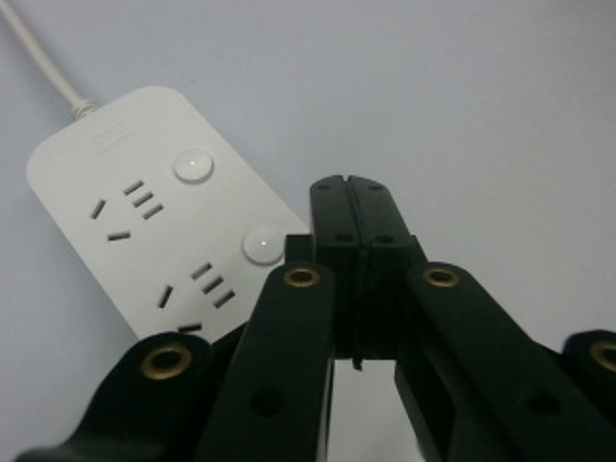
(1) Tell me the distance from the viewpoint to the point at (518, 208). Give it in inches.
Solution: 7.7 in
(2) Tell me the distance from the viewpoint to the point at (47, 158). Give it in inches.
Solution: 6.2 in
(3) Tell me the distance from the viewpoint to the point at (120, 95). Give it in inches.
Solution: 8.3 in
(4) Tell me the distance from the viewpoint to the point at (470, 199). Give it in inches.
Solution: 7.7 in
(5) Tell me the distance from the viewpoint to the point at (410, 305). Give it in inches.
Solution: 2.6 in
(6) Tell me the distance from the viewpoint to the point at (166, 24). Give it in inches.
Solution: 9.1 in
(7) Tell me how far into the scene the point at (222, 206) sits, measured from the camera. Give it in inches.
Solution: 6.1 in
